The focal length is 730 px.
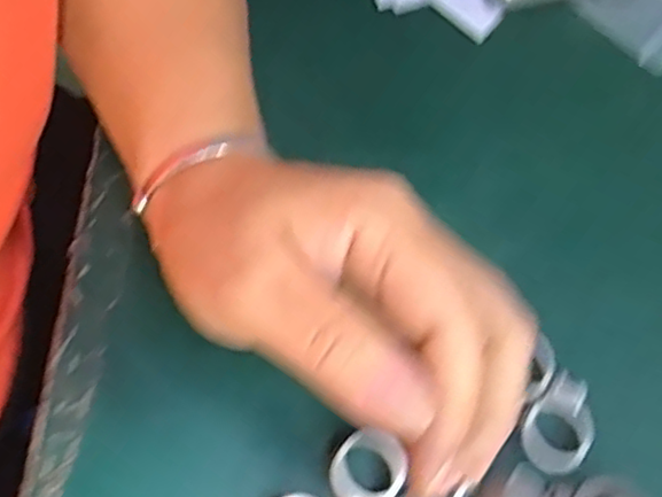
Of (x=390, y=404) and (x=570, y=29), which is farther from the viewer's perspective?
(x=570, y=29)

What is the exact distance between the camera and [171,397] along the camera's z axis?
0.877 ft

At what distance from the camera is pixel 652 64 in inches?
14.74

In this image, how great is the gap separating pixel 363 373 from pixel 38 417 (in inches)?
5.56

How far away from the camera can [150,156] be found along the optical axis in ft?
0.752

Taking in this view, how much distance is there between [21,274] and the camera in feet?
1.107

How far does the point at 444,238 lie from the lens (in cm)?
19.9

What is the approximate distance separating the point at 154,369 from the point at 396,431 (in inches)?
4.80

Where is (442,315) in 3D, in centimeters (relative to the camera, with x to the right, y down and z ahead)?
(2.6, 1.6, 18.1)

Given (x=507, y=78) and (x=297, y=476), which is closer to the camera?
(x=297, y=476)

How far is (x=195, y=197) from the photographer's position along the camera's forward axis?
208 mm

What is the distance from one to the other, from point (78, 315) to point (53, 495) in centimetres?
6.6

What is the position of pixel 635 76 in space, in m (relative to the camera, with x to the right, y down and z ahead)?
(0.142, -0.082, 0.364)

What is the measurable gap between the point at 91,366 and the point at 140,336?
2.1 centimetres

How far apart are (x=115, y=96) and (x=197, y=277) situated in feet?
0.299

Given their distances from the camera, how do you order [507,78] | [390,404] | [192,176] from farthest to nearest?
[507,78] → [192,176] → [390,404]

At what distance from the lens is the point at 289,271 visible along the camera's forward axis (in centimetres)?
18.8

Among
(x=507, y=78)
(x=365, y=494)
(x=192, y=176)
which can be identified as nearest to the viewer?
(x=192, y=176)

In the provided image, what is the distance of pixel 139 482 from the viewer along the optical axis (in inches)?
10.38

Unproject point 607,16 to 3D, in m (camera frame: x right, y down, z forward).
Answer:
(0.133, -0.113, 0.373)

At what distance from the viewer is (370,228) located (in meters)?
0.187

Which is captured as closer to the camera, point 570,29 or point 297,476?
point 297,476
